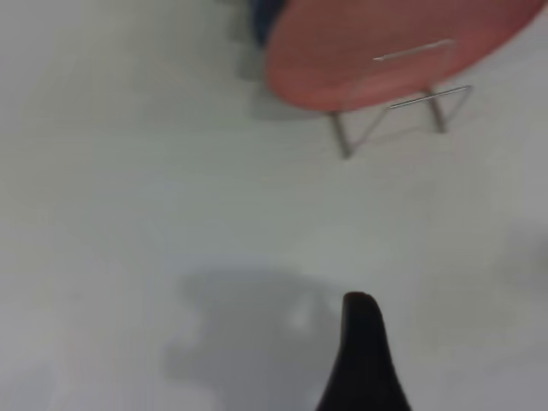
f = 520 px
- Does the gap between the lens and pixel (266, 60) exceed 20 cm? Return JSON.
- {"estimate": true}
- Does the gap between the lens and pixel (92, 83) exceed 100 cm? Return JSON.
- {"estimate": false}
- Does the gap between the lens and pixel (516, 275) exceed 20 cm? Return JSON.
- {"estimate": true}
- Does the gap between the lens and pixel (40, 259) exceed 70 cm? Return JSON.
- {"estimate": false}
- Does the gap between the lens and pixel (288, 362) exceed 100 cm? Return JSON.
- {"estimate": false}
